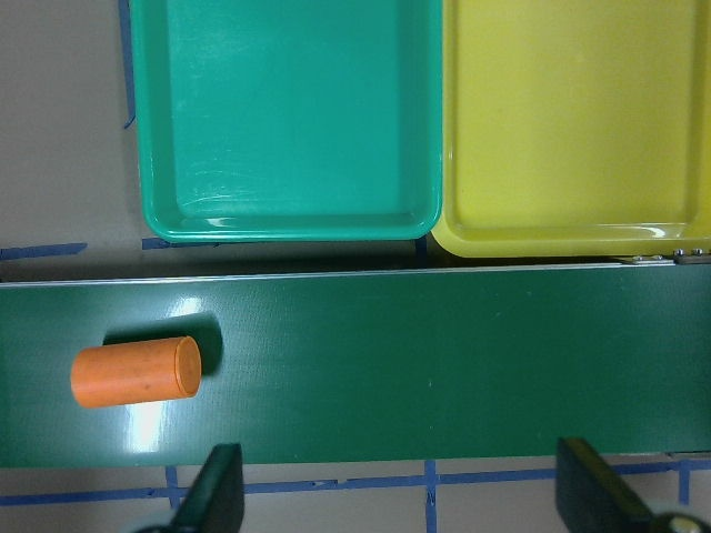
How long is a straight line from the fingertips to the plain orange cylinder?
From the end effector fingertips to the plain orange cylinder it is 267 mm.

